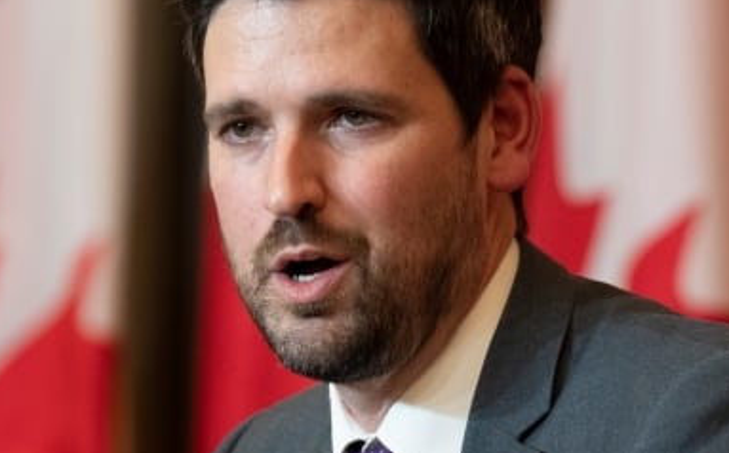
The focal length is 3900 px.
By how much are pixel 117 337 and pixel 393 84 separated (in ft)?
12.0

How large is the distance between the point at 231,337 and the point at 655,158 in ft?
3.79

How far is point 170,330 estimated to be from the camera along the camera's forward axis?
8.43 metres

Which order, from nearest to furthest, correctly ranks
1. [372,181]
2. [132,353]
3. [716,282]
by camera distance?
[372,181] → [716,282] → [132,353]

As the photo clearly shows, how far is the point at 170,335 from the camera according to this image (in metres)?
8.43

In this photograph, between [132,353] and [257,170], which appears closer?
[257,170]

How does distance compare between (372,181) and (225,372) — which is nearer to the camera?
(372,181)

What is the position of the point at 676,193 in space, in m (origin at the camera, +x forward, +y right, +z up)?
(6.67, 0.53, 0.06)

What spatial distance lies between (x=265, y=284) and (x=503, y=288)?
0.36 m

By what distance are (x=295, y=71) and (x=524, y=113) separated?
0.43 metres

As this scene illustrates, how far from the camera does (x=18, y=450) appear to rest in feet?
25.3

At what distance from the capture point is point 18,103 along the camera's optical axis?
785 centimetres

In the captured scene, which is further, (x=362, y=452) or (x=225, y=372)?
(x=225, y=372)

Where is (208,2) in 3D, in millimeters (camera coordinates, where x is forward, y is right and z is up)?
(4368, -175, 250)

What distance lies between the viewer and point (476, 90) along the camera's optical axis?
4304 millimetres

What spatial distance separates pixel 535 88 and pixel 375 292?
46cm

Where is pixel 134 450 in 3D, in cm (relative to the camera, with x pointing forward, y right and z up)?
(821, -48, -47)

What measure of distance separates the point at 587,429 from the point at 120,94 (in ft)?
12.6

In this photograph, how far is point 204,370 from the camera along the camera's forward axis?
7.73m

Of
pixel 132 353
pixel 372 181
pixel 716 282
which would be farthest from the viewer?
pixel 132 353

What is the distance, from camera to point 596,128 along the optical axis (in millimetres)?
6838

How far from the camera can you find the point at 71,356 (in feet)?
25.3

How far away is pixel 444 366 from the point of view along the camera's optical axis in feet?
14.2
